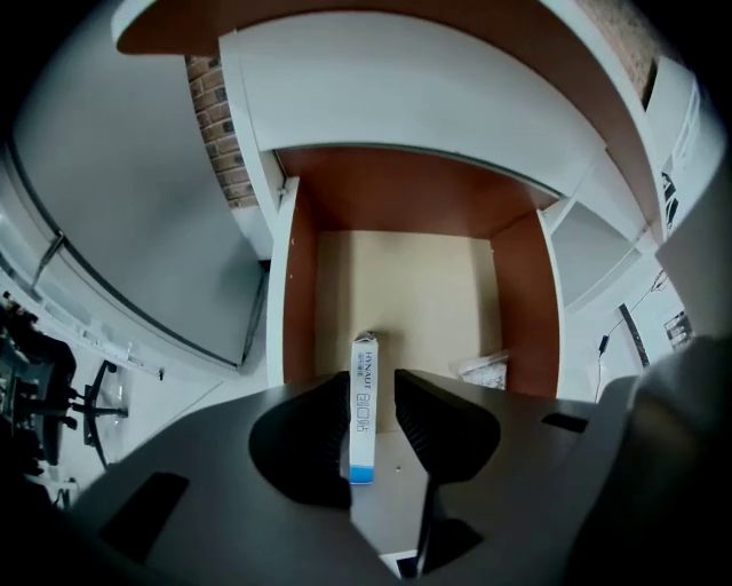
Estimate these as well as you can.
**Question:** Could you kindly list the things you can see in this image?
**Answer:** I can see a gripper, a narrow white box, an open drawer, a small clear packet, a brick-patterned surface, a black chair and some cables.

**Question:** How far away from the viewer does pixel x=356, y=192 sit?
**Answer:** 16.4 centimetres.

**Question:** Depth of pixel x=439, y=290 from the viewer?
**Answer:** 22.4 centimetres.

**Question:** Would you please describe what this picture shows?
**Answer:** A gripper holds a slim white box with a blue end over an open drawer that has reddish-brown sides and a pale base.

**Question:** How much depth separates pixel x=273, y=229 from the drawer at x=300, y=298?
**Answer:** 2.4 centimetres.

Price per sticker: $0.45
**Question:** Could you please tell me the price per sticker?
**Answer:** $0.45

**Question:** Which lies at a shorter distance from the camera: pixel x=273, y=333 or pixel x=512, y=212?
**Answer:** Pixel x=273, y=333.

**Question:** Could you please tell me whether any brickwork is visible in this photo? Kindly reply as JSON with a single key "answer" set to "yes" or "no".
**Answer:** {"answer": "yes"}

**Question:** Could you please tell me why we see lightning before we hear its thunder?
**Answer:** Light travels much faster through air than sound does.

